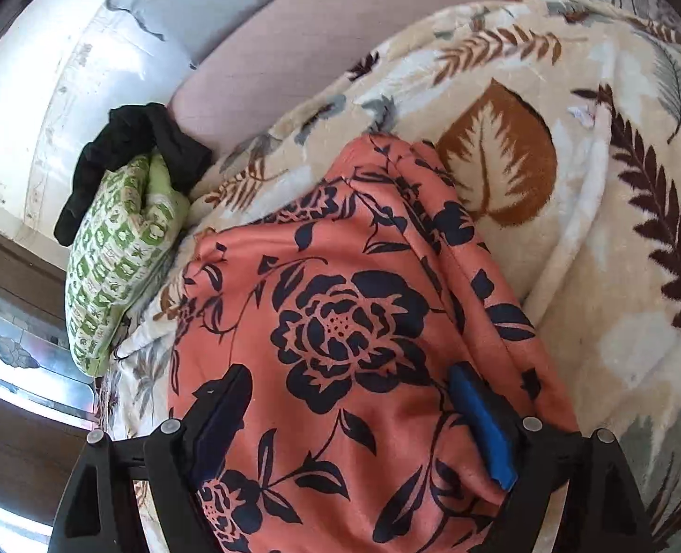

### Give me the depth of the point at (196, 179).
0.42 meters

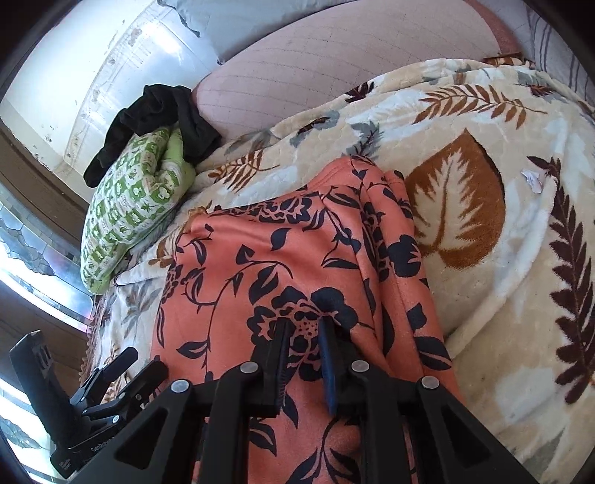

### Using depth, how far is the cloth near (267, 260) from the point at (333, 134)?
0.22 meters

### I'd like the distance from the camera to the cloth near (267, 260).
0.15 meters

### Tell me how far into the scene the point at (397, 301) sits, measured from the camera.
0.11 meters

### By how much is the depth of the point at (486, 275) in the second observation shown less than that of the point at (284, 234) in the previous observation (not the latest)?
0.07 meters

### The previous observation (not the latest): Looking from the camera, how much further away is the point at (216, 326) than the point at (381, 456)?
0.09 meters

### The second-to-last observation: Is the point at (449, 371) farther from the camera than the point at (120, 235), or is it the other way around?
The point at (120, 235)

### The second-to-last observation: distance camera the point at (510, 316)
0.10 meters

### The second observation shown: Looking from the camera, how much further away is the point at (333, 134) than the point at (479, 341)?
0.17 meters

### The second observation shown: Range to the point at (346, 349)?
0.09 meters

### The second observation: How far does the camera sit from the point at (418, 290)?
0.11 meters

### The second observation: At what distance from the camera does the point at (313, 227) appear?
0.15 meters

